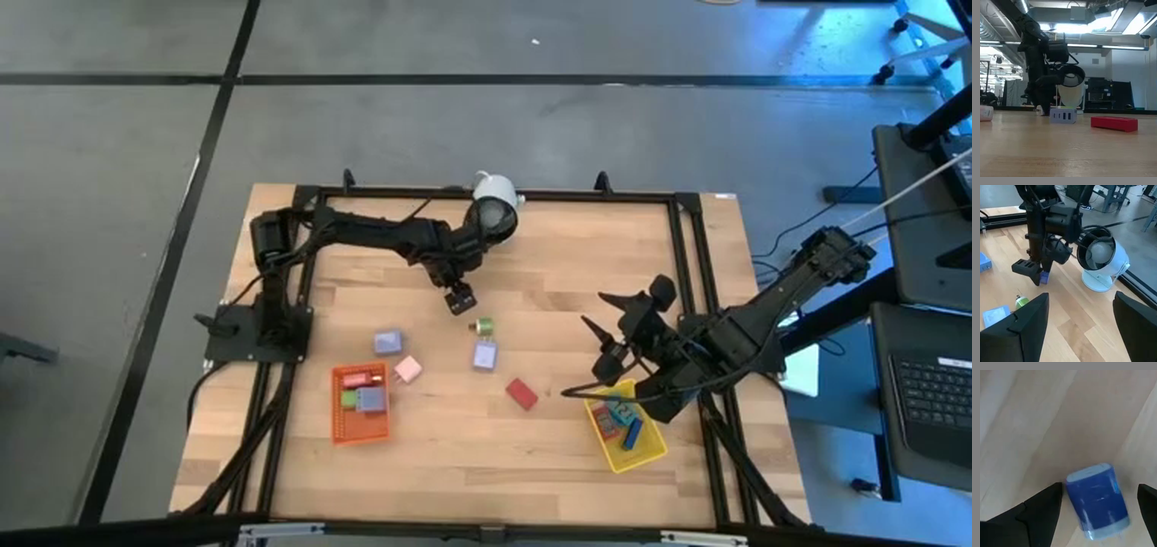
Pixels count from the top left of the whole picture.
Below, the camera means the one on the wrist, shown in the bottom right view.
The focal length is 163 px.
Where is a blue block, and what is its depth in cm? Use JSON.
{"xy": [1097, 501], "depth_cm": 8.2}
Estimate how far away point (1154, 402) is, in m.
0.105
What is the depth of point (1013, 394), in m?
0.098
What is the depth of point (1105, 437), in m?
0.106
